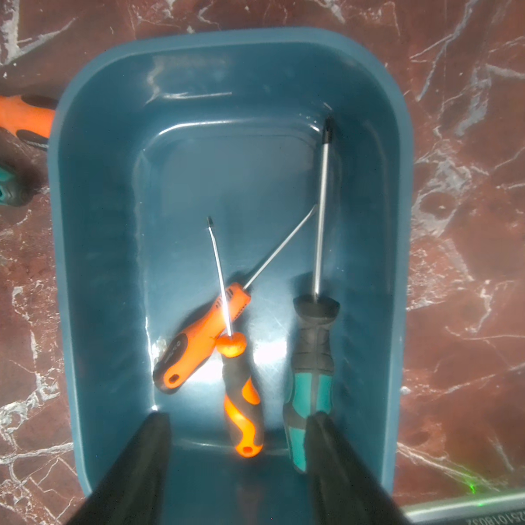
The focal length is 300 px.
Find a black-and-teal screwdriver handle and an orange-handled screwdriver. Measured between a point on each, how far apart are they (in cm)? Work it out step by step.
Black-and-teal screwdriver handle: at (311, 365), depth ≈ 17.7 cm
Orange-handled screwdriver: at (244, 411), depth ≈ 19.1 cm
Offset across the image ≈ 5.1 cm
Depth offset = 19.1 − 17.7 = 1.4 cm
Total distance = √(offset across the image² + depth offset²) = √(5.1² + 1.4²) = 5.3 cm
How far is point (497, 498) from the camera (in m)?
0.207
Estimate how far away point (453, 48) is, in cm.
17.4
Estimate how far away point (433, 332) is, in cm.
19.6
